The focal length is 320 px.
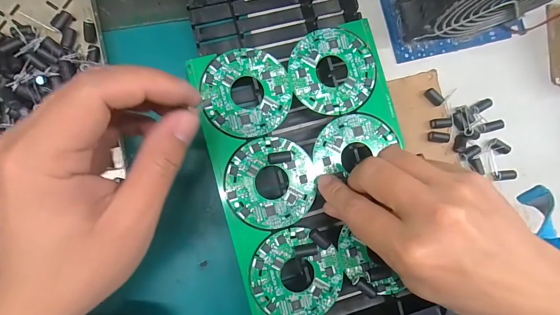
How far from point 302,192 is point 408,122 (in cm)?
12.6

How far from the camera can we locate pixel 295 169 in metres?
0.244

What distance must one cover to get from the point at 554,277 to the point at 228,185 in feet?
0.674

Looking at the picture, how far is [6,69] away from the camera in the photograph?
240 millimetres

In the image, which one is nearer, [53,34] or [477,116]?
[53,34]

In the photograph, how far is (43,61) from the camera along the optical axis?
0.250m

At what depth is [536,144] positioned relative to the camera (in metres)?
0.303

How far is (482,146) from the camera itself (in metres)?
0.297

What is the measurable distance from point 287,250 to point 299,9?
0.210 meters

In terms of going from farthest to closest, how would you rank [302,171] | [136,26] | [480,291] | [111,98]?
1. [136,26]
2. [302,171]
3. [480,291]
4. [111,98]

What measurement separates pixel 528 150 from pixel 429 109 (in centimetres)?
10.5

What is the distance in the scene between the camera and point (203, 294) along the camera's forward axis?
26.5cm

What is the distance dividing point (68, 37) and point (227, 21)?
13.0 cm

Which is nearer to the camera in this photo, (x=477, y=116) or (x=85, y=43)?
(x=85, y=43)

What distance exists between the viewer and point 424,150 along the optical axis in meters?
0.291

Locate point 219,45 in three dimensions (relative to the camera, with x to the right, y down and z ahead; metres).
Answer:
(-0.052, -0.098, 0.276)

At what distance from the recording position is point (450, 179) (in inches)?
7.10

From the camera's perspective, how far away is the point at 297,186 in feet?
0.797

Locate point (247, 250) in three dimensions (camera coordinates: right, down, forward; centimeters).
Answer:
(-2.4, 6.9, 23.5)

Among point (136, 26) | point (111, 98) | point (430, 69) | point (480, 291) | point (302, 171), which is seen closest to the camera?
point (111, 98)

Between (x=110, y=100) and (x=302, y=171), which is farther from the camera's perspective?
(x=302, y=171)

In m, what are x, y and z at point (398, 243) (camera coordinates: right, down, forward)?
(0.063, 0.046, 0.170)

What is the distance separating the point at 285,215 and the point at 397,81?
0.164m
